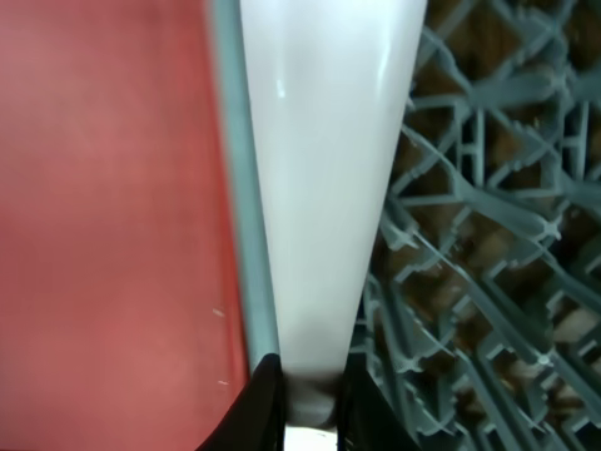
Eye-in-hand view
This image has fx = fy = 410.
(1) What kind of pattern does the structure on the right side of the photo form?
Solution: An open lattice with prongs
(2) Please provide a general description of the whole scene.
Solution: A long, smooth white object, broader at the top than at the bottom, extends down the middle of the view to a pair of black gripper fingertips. A red surface occupies the left side, and a grey-green openwork structure occupies the right side.
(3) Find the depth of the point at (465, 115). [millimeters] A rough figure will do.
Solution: 214 millimeters.
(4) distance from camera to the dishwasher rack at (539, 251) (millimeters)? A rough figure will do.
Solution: 220 millimeters.
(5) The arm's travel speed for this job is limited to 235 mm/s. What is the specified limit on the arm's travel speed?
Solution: 235 mm/s
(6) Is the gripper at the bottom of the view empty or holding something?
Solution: The gripper is holding an object between its dark fingertips.
